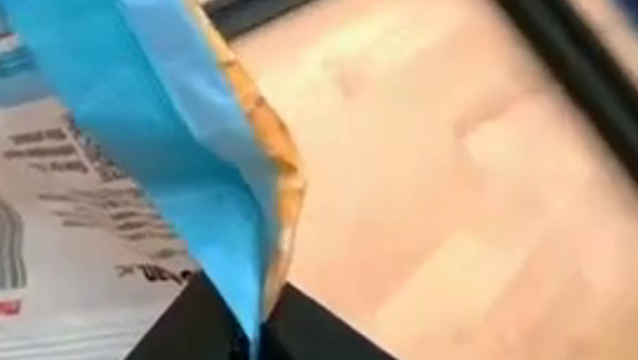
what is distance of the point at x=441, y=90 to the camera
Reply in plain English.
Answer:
Somewhere near 20.8 inches.
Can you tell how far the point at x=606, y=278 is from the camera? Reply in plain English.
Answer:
21.7 inches from the camera.
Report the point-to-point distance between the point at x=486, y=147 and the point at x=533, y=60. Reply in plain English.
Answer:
It's about 5.0 inches.
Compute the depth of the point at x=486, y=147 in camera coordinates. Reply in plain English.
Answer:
Approximately 20.9 inches.
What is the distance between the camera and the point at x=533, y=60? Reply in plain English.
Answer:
Roughly 24.5 inches.
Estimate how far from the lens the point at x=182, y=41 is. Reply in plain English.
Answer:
Somewhere near 3.4 inches.
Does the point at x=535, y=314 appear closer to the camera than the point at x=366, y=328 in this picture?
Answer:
No
